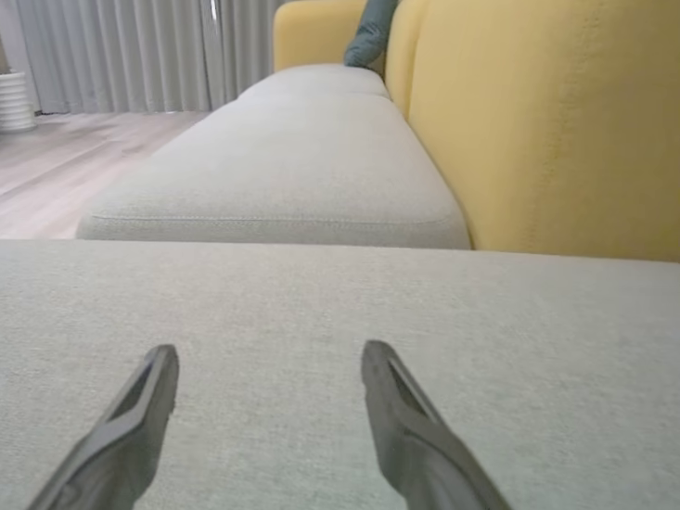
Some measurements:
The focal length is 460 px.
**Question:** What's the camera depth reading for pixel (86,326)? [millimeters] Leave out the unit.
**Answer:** 272

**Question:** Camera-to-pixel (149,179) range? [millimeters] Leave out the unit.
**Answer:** 677

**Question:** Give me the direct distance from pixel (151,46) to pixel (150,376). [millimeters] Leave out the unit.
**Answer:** 4035

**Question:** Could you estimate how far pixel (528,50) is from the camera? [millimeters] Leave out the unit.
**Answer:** 566

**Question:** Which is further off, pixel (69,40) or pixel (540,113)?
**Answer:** pixel (69,40)

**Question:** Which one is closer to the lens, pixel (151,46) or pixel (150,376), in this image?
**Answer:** pixel (150,376)

